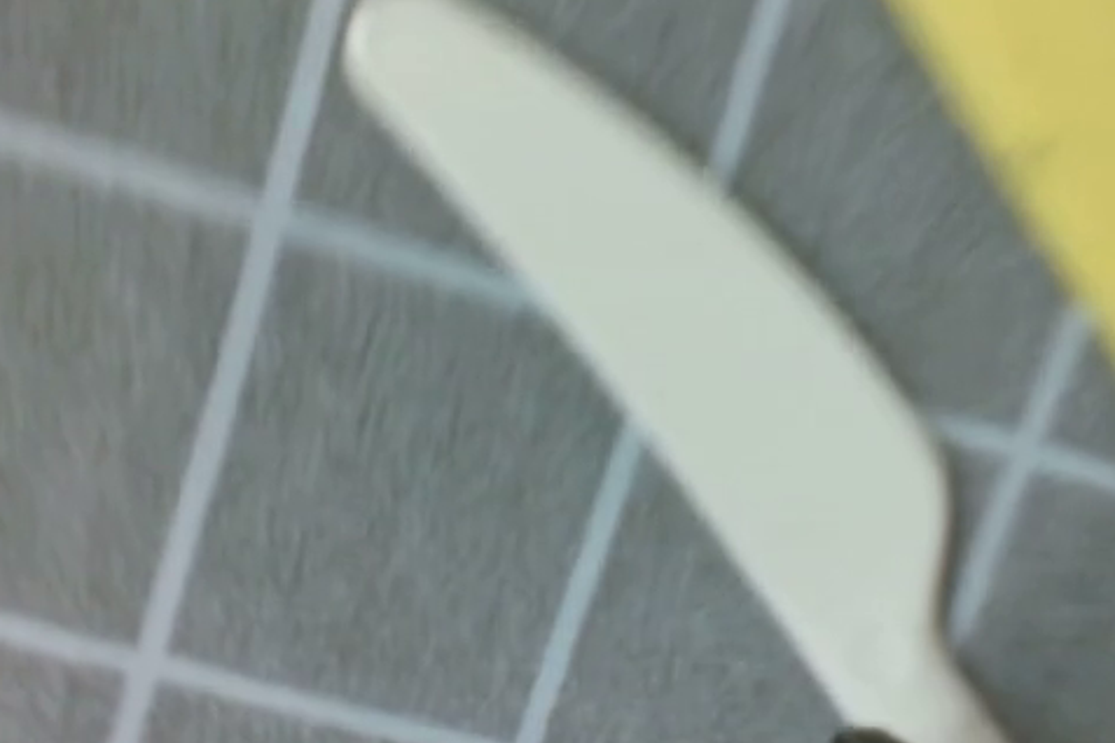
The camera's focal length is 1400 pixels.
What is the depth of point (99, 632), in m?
0.142
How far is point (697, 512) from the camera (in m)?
0.143
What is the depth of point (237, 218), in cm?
13.2
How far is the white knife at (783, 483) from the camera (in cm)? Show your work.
Actual size ≈ 2.3 cm
Endpoints: (715, 533), (904, 396)
Size in the image = √((904 - 715)² + (533 - 396)²) = 233 px
Depth = focal length · actual size / size in the image = 1400 · 2.3 / 233 = 13.8 cm
